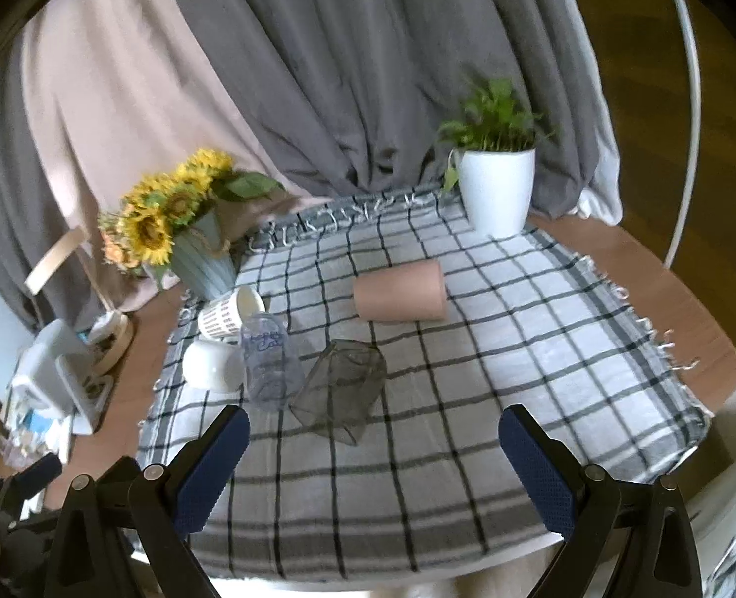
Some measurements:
Between the surface at [238, 359] and the surface at [327, 547], the object deeper in the scene is the surface at [238, 359].
Between the surface at [517, 312] and the surface at [474, 390], the object deeper in the scene is the surface at [517, 312].
Between the surface at [366, 272] and the surface at [539, 308], the object deeper in the scene is the surface at [366, 272].
Taking depth into account, the surface at [474, 390] and the surface at [327, 547] are 8.4 in apart.
Relative to the camera, the surface at [125, 444] sits at a depth of 12.9 in.
Straight-line distance, the surface at [125, 444] to the surface at [366, 272]: 19.7 in.
The distance of the surface at [539, 308] from the surface at [238, 359] is about 15.5 in.
